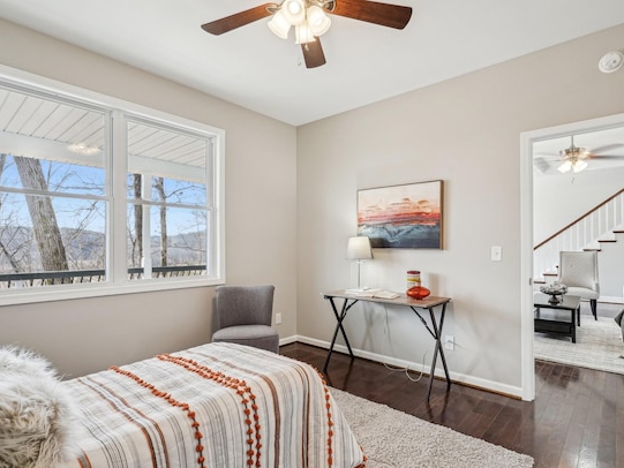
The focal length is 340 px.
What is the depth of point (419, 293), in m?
3.027
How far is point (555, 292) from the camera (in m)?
4.531
